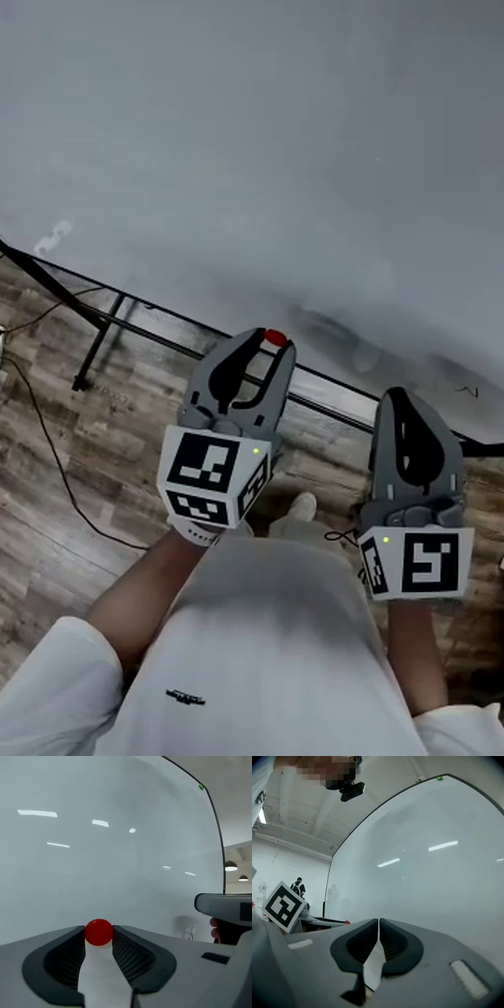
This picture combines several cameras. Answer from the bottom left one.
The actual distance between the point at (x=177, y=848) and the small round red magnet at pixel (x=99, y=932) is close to 22.3cm.
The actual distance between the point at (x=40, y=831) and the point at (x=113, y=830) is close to 11.8cm.
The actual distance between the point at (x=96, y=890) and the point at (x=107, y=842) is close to 7.8cm.
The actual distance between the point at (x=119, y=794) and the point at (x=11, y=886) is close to 24.6cm.
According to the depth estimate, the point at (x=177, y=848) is 22.4cm from the camera.
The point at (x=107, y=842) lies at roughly 16.0cm from the camera.
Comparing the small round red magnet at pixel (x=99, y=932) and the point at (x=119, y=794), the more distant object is the point at (x=119, y=794).
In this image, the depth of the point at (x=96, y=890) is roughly 15.5cm.
